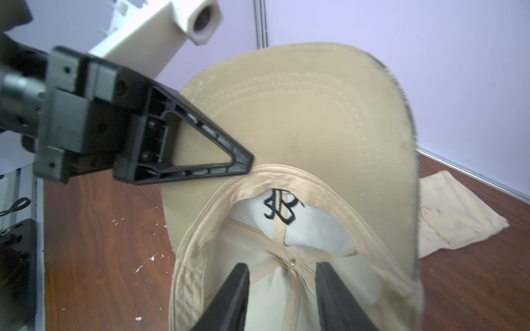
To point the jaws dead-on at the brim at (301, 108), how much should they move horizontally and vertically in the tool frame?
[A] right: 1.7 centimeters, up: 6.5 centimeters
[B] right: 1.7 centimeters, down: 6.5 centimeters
[A]
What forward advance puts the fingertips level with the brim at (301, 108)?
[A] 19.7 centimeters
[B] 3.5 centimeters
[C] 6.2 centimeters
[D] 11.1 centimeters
[C]
